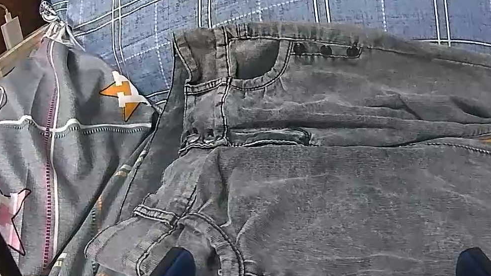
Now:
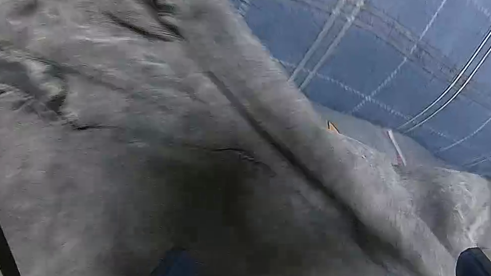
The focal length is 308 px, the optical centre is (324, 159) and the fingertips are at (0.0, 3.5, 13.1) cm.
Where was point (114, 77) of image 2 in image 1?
[337, 117]
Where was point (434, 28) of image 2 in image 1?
out of view
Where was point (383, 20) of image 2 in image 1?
[467, 43]
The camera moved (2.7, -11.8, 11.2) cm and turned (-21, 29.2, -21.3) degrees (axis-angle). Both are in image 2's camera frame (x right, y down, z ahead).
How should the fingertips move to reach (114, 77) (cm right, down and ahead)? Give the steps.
Same point in image 1: (337, 117)
Lens distortion: too large to triangulate
Depth by eye ≈ 15.6 cm
Right of the camera ≈ -13.2 cm
Down from the camera ≈ -5.2 cm
From the fingertips = (right, down, depth) - fingertips = (-13.2, -5.2, 15.6) - (0.0, 3.5, 13.1) = (-13.2, -8.7, 2.5) cm
Is that point where the fingertips would close? no
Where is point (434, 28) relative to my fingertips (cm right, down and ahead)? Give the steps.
Same point in image 1: out of view, so can't triangulate
Depth by eye ≈ 24.8 cm
Right of the camera ≈ 10.0 cm
Down from the camera ≈ -11.9 cm
From the fingertips = (right, down, depth) - fingertips = (10.0, -11.9, 24.8) - (0.0, 3.5, 13.1) = (10.0, -15.4, 11.7) cm
Is that point where the fingertips would close? no
